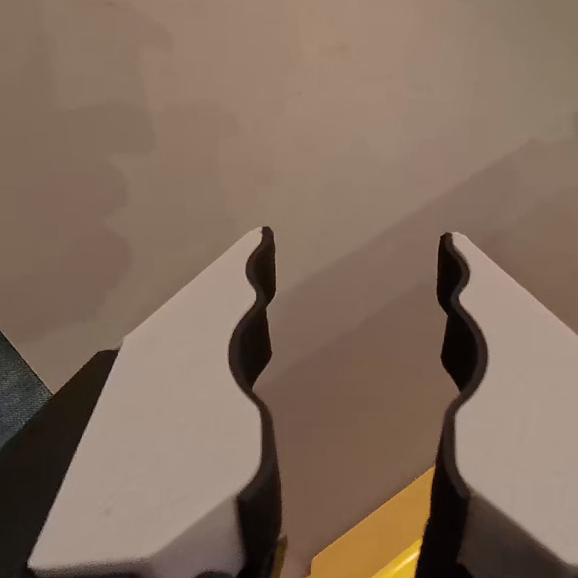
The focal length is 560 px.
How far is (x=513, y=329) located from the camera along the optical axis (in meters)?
0.094

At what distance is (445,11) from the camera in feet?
1.090

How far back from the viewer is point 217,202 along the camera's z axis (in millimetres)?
311

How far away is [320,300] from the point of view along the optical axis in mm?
306

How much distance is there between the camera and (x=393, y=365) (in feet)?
0.991

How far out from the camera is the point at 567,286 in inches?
12.26
